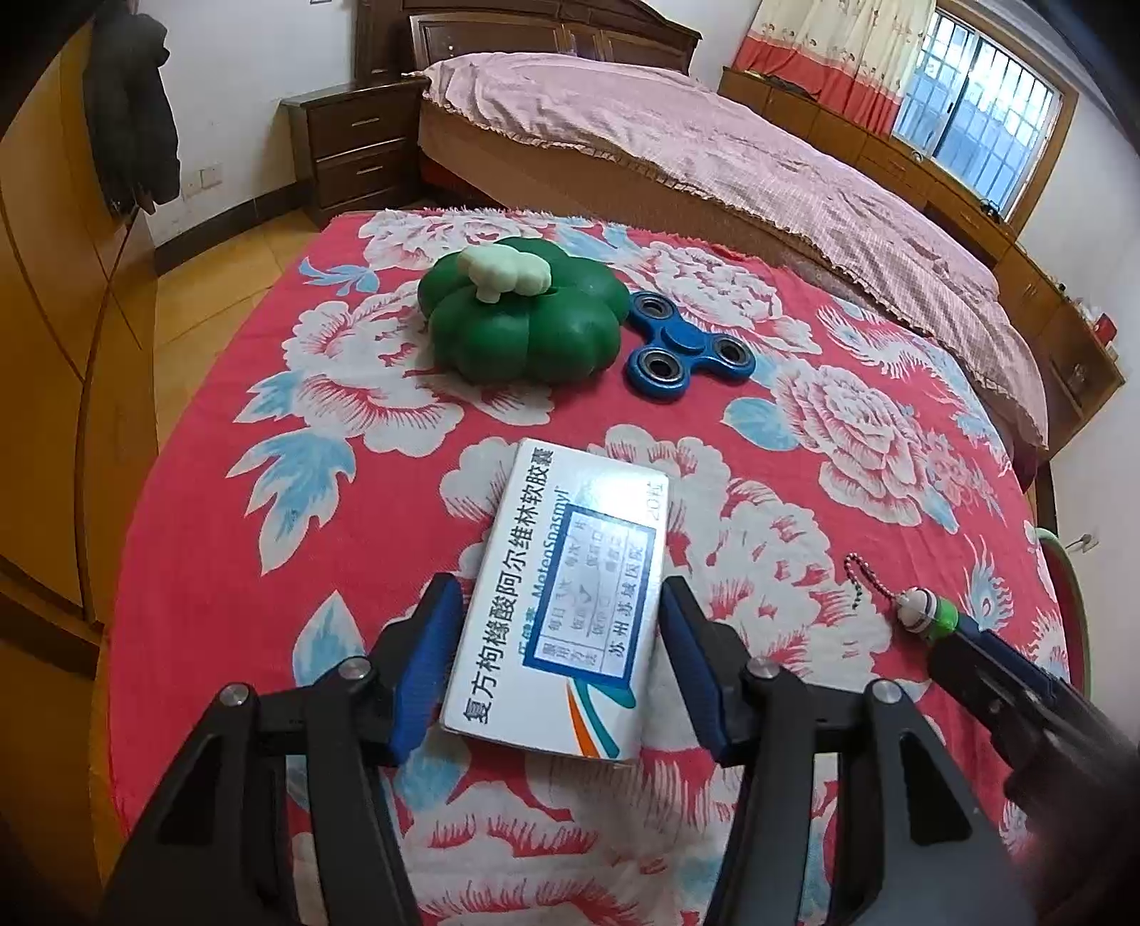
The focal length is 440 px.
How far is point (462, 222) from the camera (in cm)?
25.1
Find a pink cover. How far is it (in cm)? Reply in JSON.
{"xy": [655, 120], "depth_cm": 80.3}
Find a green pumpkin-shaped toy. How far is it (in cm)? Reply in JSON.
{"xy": [508, 310], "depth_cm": 15.8}
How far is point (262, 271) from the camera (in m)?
1.055
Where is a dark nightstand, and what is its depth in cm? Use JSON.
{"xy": [354, 136], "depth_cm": 98.8}
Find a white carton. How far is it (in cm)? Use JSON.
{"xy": [552, 664], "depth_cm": 10.1}
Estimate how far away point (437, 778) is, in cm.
9.5
